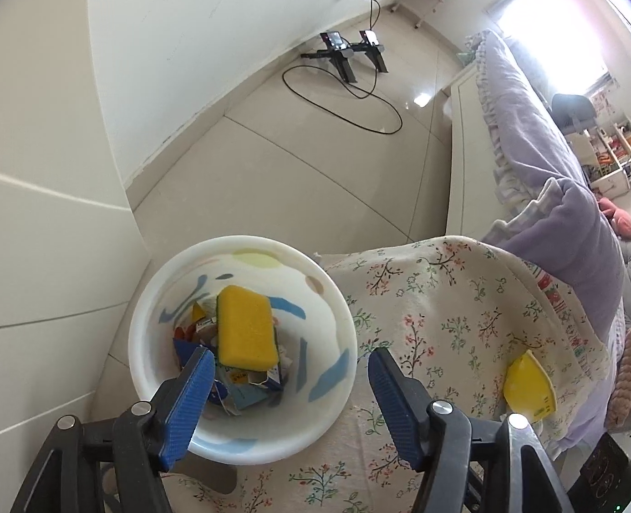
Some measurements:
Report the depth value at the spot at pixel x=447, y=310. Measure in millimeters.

278 millimeters

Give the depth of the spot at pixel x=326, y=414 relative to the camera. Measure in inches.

7.8 inches

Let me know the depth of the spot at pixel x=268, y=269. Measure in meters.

0.256 meters

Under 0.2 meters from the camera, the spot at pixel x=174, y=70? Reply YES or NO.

NO

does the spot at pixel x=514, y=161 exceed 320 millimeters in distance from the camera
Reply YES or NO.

YES

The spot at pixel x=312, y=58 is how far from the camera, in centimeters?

81.3 centimeters

